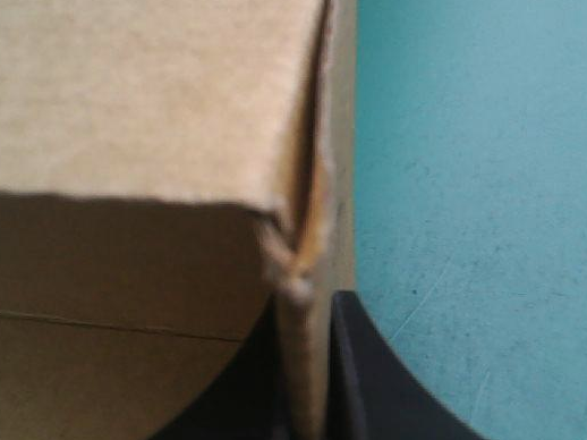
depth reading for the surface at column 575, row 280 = 10.6 inches
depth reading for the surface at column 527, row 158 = 11.9 inches
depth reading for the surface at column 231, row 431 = 2.8 inches
